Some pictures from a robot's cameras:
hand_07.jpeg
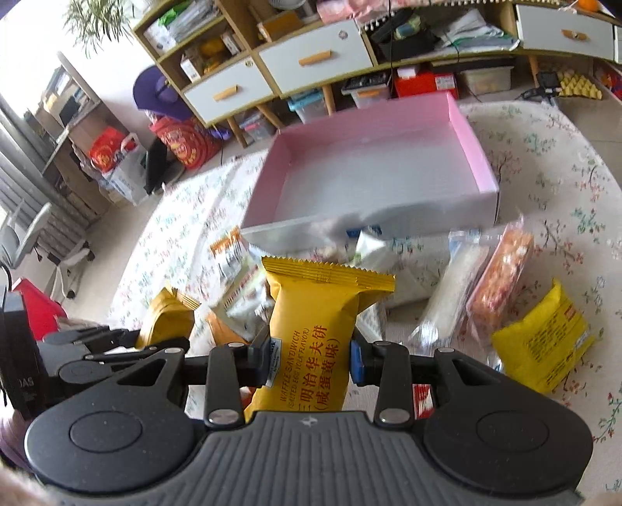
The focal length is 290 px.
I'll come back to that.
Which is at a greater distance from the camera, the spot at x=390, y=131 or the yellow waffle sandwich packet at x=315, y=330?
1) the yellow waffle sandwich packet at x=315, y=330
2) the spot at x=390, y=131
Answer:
2)
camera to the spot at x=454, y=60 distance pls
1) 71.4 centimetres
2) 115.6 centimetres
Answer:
1)
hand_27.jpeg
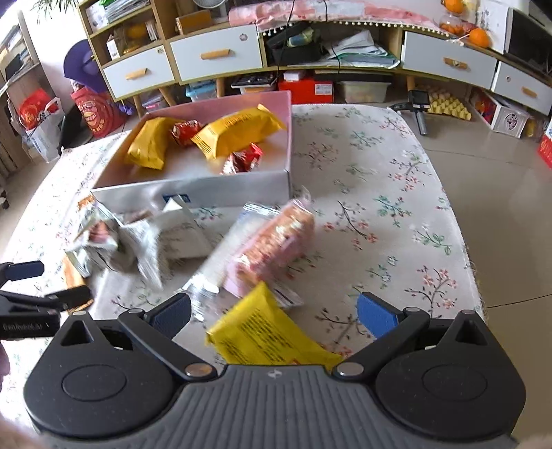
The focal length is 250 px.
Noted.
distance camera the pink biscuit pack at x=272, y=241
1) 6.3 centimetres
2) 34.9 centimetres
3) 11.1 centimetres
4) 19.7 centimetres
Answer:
4)
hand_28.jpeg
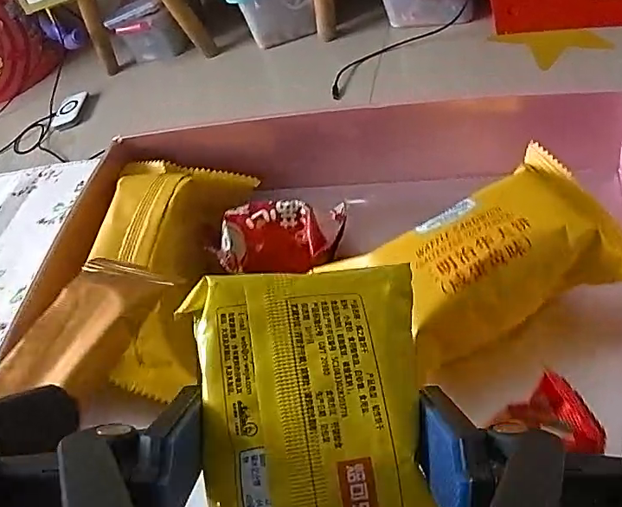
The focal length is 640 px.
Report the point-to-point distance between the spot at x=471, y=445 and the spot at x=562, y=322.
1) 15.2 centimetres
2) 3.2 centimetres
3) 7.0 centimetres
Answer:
1)
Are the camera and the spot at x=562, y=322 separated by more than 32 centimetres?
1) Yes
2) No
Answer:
2)
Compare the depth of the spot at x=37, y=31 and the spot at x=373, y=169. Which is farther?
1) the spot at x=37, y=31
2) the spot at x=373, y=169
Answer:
1)
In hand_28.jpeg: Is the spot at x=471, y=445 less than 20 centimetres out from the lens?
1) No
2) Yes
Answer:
2)
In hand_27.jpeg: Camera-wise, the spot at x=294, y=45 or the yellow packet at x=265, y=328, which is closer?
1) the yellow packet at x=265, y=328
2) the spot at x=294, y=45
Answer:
1)
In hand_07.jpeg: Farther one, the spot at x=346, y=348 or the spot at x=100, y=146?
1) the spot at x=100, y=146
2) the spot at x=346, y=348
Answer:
1)
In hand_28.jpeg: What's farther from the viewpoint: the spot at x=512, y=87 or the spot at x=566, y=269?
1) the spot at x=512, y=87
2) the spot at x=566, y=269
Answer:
1)
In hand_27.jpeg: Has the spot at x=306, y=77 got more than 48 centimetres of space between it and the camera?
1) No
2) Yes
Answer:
2)
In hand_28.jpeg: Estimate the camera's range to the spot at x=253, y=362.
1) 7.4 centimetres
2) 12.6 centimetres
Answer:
2)
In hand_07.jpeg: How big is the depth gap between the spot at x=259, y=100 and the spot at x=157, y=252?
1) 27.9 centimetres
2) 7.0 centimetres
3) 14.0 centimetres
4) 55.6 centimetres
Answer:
4)
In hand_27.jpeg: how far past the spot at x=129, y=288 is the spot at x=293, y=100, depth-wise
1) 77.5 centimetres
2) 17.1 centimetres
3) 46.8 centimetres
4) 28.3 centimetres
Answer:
1)
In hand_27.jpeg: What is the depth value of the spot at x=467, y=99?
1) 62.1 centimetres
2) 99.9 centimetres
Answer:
2)
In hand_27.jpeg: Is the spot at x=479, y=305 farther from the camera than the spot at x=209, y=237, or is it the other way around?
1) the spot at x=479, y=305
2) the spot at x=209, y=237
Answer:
2)
